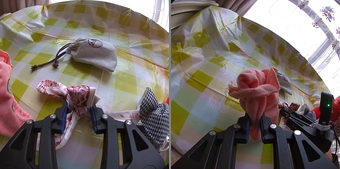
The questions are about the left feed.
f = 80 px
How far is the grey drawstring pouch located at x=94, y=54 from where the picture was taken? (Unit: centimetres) Depth: 15.8 centimetres.
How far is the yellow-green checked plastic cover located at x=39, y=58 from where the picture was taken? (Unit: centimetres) Depth: 19.2 centimetres.
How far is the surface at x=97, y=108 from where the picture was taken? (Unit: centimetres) Depth: 9.6 centimetres.
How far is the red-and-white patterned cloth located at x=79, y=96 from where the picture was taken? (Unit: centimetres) Depth: 8.7 centimetres.
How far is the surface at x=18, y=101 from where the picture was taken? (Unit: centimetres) Depth: 12.0 centimetres.
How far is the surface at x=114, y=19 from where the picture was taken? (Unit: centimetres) Depth: 25.4 centimetres.
